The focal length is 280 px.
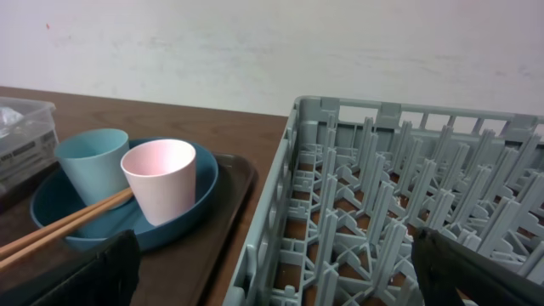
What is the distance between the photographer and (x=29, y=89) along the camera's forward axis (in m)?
0.753

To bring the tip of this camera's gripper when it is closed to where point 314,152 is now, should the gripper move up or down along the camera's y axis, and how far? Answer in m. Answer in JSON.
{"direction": "up", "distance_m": 0.034}

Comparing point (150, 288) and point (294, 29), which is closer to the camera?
point (150, 288)

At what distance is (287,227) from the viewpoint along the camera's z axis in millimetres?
331

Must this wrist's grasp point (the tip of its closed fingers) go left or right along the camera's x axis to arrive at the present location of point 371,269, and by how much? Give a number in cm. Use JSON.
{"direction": "right", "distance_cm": 9.9}

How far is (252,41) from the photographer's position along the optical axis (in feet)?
1.862

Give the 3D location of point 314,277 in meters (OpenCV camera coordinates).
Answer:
(0.043, 0.120, 0.262)

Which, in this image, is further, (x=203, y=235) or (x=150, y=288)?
(x=203, y=235)

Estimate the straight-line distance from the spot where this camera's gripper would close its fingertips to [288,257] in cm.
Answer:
20.5

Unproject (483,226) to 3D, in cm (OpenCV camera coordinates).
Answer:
(24.8, 8.7, 31.7)

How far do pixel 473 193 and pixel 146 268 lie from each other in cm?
35.8

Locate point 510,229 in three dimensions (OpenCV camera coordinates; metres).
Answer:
(0.275, 0.089, 0.312)

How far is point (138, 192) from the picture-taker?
0.282m

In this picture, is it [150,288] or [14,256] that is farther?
[150,288]

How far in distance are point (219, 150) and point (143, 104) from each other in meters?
0.305

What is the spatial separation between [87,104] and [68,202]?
0.432 m

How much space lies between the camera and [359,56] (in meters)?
0.536

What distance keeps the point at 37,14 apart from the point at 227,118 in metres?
0.521

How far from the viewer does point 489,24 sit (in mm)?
468

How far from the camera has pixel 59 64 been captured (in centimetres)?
69.9

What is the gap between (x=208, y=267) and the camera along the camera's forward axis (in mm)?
281

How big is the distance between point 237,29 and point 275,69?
0.112 meters

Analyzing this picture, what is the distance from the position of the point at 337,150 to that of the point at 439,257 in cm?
39.8

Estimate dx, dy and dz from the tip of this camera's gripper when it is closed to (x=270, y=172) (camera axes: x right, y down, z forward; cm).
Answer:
(0.1, -1.5, 16.0)

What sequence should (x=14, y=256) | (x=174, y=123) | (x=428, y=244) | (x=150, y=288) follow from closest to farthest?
(x=428, y=244) → (x=14, y=256) → (x=150, y=288) → (x=174, y=123)

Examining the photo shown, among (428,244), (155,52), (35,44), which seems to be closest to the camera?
(428,244)

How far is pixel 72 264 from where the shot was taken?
68 millimetres
